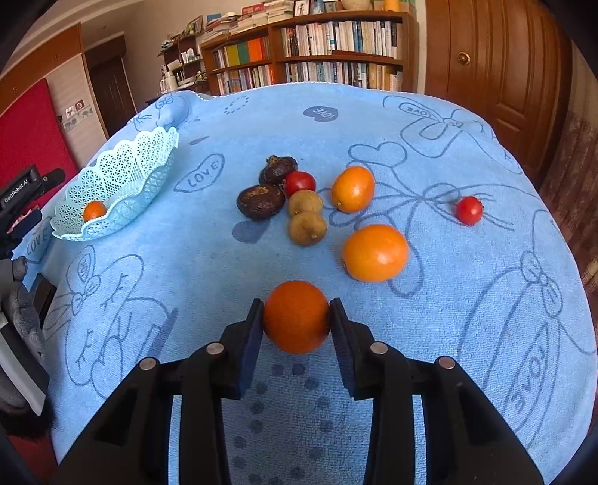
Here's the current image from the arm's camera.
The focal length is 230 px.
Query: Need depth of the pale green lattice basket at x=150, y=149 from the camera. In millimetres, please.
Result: 286 millimeters
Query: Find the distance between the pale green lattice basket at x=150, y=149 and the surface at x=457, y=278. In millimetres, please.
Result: 419 millimeters
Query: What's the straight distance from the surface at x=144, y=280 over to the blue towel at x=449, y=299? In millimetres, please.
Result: 242 millimeters
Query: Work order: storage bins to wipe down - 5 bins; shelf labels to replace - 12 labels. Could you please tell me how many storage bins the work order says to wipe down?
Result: The work order says to wipe down 5 bins.
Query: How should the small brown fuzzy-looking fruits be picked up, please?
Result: Gently, with a light grip.
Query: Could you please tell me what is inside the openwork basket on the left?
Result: A small orange fruit.
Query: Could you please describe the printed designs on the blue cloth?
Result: The blue cloth is printed with hearts, bows, dots and the word "LOVE".
